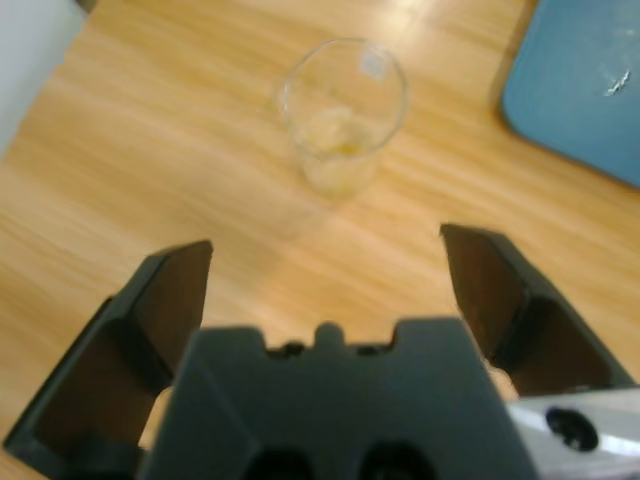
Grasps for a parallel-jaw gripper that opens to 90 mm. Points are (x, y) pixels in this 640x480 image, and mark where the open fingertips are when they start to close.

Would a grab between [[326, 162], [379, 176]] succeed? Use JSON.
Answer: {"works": false, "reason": "finger_hits_object"}

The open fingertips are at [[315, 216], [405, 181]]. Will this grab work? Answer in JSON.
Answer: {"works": false, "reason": "misses"}

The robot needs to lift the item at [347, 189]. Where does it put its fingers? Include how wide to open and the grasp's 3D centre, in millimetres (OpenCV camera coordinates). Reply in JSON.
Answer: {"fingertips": [[291, 178], [395, 154]], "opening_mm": 76, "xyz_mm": [12, -66, 213]}

